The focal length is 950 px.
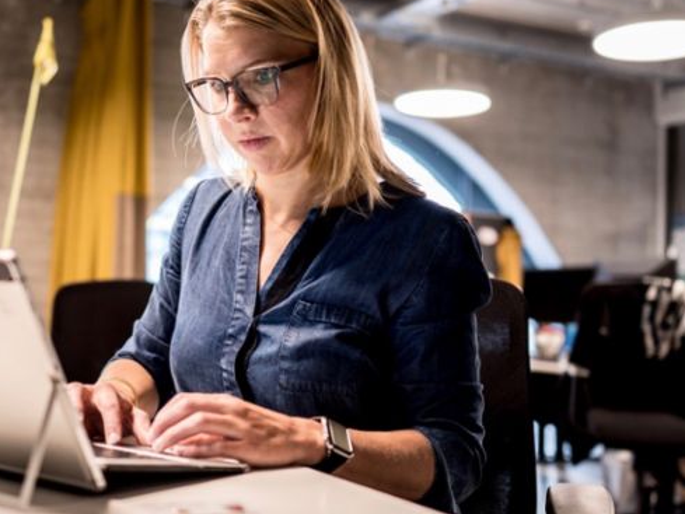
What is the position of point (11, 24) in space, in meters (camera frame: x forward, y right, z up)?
(6.66, -2.38, 1.68)

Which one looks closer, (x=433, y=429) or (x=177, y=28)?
(x=433, y=429)

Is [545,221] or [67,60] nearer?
[67,60]

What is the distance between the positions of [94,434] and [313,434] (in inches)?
11.4

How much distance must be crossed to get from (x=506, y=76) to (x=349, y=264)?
804cm

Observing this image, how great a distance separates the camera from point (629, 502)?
16.2 feet

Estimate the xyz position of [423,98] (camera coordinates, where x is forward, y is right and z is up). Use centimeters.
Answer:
(603, 50, 99)

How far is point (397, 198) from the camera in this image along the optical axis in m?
1.39

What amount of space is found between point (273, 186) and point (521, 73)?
8052 mm

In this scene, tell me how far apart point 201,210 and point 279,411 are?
0.45 m

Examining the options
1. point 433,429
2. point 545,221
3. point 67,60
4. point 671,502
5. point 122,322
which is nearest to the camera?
point 433,429

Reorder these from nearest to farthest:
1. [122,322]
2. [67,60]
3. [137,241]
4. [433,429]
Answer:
[433,429]
[122,322]
[137,241]
[67,60]

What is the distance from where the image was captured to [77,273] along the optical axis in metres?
6.07

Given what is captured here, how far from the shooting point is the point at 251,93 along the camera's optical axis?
4.45 feet

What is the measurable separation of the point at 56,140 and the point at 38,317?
643 cm

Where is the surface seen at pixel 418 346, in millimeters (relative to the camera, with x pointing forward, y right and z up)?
(1253, 97, -117)

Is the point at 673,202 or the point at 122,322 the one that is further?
the point at 673,202

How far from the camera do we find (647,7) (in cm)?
784

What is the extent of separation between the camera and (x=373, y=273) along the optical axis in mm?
1288

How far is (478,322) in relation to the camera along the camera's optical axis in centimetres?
161

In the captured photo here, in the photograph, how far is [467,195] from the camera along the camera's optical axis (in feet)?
30.6

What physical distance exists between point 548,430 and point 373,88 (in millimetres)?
5919

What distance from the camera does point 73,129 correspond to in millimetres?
6585
